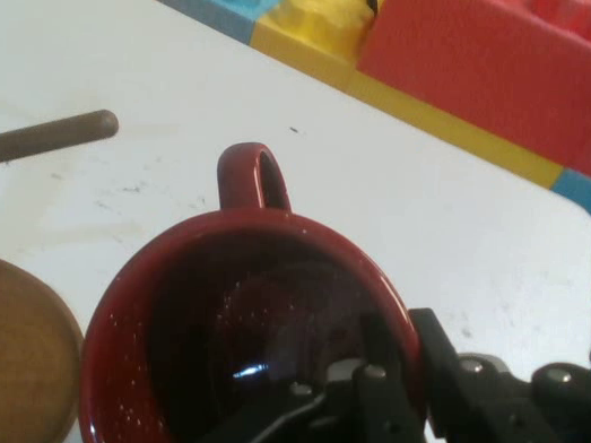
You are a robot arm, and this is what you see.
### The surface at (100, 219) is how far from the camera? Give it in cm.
The surface at (100, 219) sits 41.9cm from the camera.

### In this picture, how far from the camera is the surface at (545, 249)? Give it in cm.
The surface at (545, 249) sits 54.5cm from the camera.

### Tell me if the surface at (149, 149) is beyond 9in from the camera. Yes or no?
Yes.

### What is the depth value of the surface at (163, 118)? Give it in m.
The surface at (163, 118) has a depth from the camera of 0.514m.

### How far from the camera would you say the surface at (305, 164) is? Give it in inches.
Measured from the camera, the surface at (305, 164) is 20.8in away.

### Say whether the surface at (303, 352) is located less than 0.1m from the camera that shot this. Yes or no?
No.

